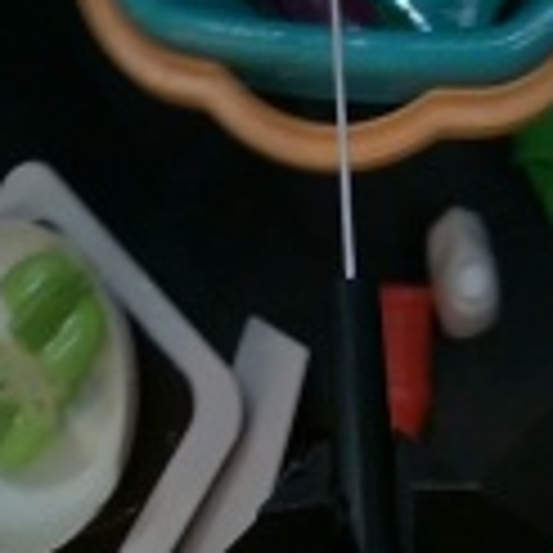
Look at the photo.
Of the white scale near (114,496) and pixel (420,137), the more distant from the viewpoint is the white scale near (114,496).
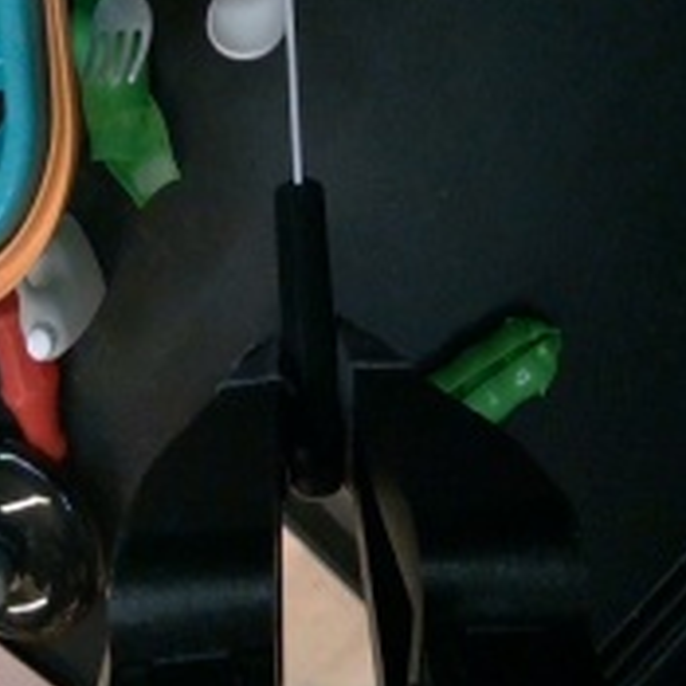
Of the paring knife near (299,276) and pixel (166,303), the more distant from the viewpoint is pixel (166,303).
